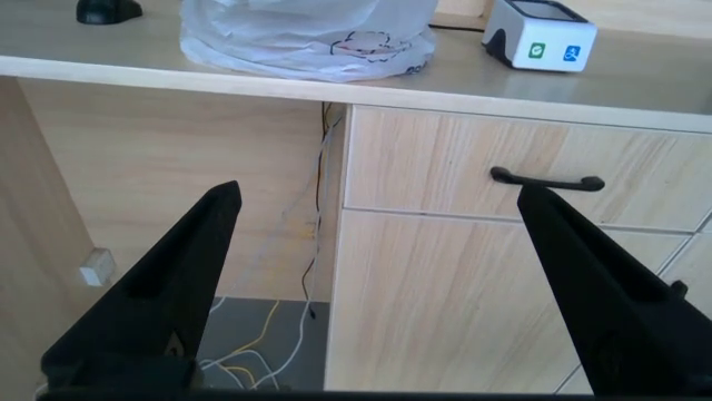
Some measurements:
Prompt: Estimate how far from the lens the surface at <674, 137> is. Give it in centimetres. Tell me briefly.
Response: The depth of the surface at <674, 137> is 39.0 cm.

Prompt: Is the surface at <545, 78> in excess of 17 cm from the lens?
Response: Yes

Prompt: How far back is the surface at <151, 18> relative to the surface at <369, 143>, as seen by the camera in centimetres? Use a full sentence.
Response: How much farther the surface at <151, 18> is than the surface at <369, 143> from the camera: 12.2 cm.

